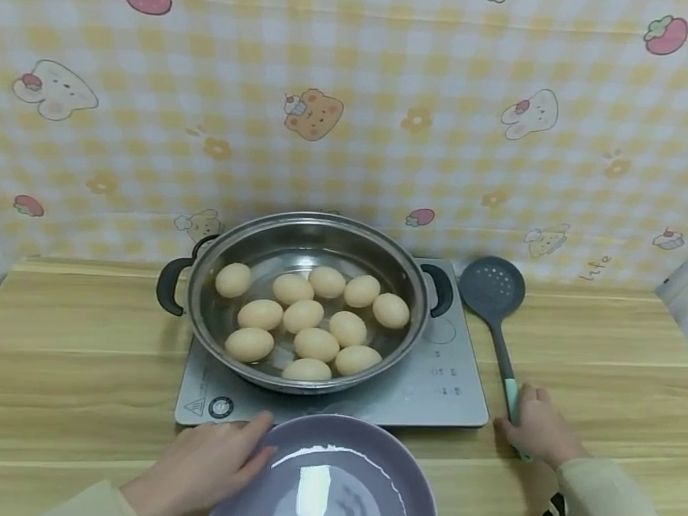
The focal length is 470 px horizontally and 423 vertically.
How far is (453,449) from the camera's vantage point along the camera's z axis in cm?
55.9

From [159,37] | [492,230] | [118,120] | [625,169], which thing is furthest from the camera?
[492,230]

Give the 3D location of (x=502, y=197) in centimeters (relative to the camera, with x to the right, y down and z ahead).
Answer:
(21.9, -9.2, 63.5)

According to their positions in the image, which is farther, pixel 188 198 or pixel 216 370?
pixel 188 198

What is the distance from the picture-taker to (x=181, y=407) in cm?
50.1

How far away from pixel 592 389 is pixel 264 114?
1.842ft

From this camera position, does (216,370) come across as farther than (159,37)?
Yes

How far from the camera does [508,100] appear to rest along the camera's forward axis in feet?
1.687

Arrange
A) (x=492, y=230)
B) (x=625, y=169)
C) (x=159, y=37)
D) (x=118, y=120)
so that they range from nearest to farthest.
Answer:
1. (x=159, y=37)
2. (x=118, y=120)
3. (x=625, y=169)
4. (x=492, y=230)

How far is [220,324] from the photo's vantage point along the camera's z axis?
0.543 meters

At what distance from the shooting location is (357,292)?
0.577 m

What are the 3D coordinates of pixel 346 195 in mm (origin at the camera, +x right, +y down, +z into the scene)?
(4, -92, 616)

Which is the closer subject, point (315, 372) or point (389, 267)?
point (315, 372)

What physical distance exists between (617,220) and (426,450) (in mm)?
449

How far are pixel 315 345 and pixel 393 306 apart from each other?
0.359 feet

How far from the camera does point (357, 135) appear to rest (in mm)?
541

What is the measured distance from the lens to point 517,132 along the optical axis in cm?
55.0

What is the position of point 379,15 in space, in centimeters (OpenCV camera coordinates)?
(3.3, -25.0, 43.1)

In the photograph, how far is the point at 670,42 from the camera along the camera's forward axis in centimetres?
47.2

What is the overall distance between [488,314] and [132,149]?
1.728 feet

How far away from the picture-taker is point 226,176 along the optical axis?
59.2 centimetres

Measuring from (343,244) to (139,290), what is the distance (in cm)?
29.0

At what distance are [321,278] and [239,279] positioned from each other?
0.100 m
